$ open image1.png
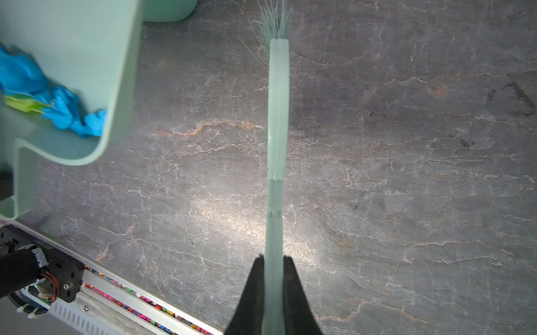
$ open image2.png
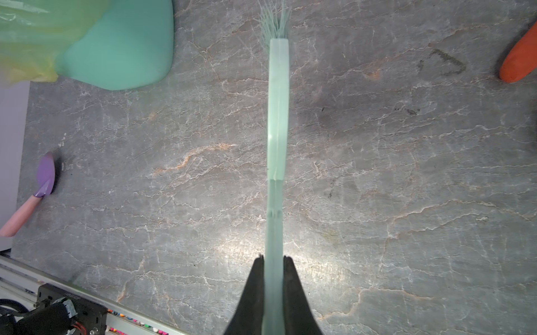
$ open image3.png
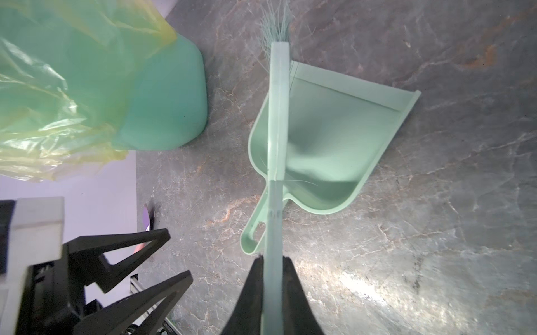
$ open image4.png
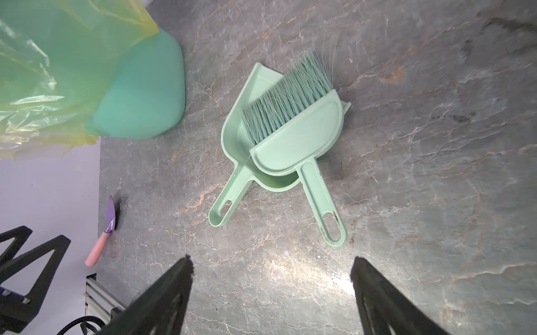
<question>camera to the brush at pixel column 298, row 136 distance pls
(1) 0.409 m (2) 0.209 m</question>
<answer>2</answer>
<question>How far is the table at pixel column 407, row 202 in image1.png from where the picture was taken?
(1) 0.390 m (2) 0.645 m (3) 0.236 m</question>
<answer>3</answer>
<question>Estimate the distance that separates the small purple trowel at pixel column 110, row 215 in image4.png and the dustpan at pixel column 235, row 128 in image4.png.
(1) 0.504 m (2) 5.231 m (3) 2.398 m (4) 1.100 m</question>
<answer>1</answer>
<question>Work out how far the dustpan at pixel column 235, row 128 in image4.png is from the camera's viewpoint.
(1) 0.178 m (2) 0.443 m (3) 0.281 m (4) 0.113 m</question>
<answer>3</answer>
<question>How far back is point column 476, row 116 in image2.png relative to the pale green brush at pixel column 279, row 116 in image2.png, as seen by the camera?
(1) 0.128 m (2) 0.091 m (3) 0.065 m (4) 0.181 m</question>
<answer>1</answer>
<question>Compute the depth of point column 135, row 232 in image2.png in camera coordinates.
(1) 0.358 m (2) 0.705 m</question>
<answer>1</answer>
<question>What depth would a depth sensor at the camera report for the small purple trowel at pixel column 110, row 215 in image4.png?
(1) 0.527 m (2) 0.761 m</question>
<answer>1</answer>
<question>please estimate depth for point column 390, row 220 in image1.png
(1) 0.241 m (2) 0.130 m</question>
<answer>1</answer>
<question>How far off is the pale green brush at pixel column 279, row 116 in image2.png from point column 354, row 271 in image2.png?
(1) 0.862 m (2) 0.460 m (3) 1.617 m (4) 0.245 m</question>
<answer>4</answer>
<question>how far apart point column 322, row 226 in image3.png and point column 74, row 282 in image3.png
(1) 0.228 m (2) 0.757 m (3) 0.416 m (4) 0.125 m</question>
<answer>1</answer>
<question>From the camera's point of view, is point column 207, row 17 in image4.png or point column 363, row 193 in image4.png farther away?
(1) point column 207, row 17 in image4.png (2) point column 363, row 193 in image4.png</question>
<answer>1</answer>
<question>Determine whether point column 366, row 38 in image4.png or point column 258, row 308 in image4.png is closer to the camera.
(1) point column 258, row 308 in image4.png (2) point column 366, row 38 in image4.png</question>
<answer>2</answer>
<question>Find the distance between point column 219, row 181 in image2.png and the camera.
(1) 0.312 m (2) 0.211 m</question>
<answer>1</answer>
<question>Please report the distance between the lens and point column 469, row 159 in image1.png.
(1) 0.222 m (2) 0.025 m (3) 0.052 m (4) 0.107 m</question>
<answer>1</answer>
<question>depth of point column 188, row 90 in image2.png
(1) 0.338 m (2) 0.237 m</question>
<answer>1</answer>
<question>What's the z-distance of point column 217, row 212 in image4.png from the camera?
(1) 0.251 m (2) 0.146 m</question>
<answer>1</answer>
